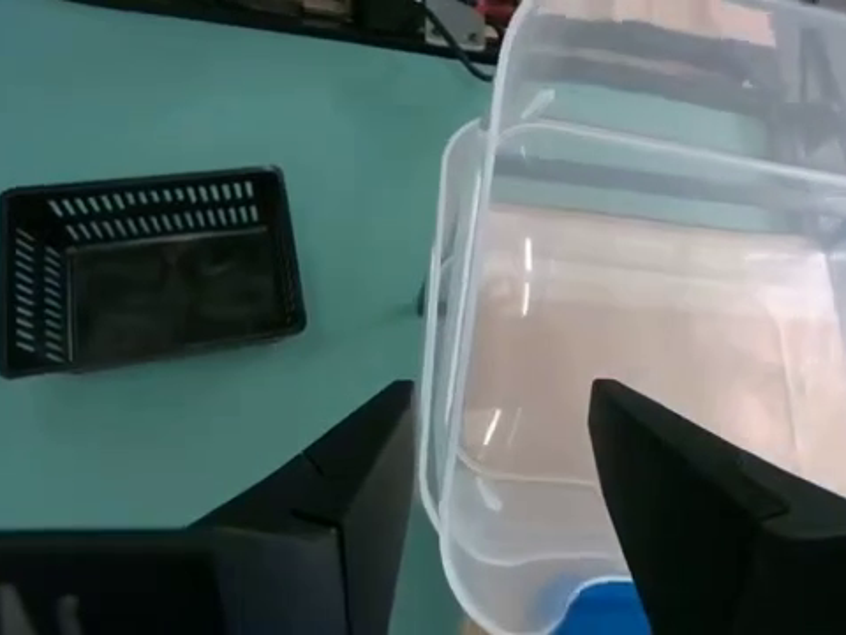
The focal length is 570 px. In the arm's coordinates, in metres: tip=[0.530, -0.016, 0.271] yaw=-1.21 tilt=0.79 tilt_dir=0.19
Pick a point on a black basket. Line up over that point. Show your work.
Black basket: at (147, 265)
Spot straight below the gripper: (409, 524)
Error right in the picture ≈ -0.181 m
Error up in the picture ≈ 0.157 m
Picture right, in the arm's axes = (cos(yaw), sin(yaw)) = (cos(-1.21), sin(-1.21)) = (0.353, -0.936)
Picture up, in the arm's axes = (-sin(yaw), cos(yaw)) = (0.936, 0.353)
Move = error right · picture right + error up · picture up = -0.181 · (0.353, -0.936) + 0.157 · (0.936, 0.353) = (0.083, 0.225) m
Goal = tip + move = (0.530, -0.016) + (0.083, 0.225) = (0.613, 0.209) m
Distance to move = √(0.083² + 0.225²) = 0.240 m
Lined up to begin with (within 0.02 m)? 0.240 ≥ 0.02, so no
